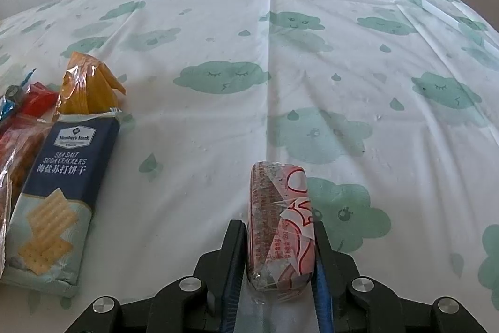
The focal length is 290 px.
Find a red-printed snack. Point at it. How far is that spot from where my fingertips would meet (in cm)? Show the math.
Where the fingertips would meet: pixel (276, 235), depth ≈ 12.9 cm
Red-printed snack: pixel (281, 223), depth ≈ 10.2 cm
Forward = object depth - fingertip depth = 10.2 - 12.9 = -2.7 cm
Right of the fingertips ≈ 0.2 cm
Down from the fingertips ≈ -1.2 cm
Distance = √(forward² + right² + down²) = √((-2.7)² + 0.2² + (-1.2)²) = 3.0 cm
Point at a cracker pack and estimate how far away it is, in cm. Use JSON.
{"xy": [47, 230], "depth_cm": 10.8}
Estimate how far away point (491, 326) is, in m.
0.094
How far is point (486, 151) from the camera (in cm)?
16.7
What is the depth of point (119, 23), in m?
0.295
